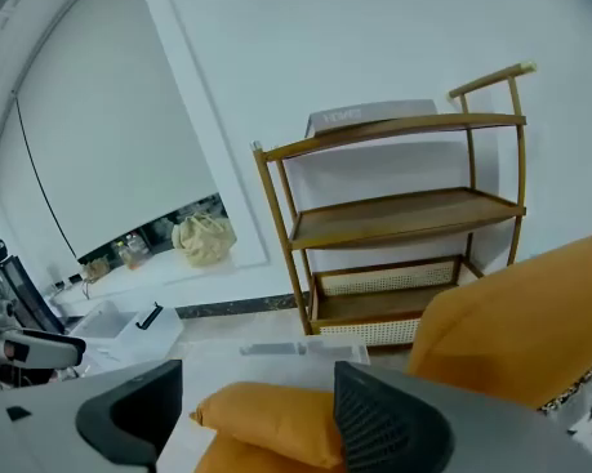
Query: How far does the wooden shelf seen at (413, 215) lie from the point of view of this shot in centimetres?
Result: 53.8
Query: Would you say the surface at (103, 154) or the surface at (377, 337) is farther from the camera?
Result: surface at (103, 154)
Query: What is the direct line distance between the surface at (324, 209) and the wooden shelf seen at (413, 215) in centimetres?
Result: 30.8
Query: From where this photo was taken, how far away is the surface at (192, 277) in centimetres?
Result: 89.8
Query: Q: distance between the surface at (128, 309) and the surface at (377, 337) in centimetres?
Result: 155.8
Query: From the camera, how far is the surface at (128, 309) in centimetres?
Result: 100.9
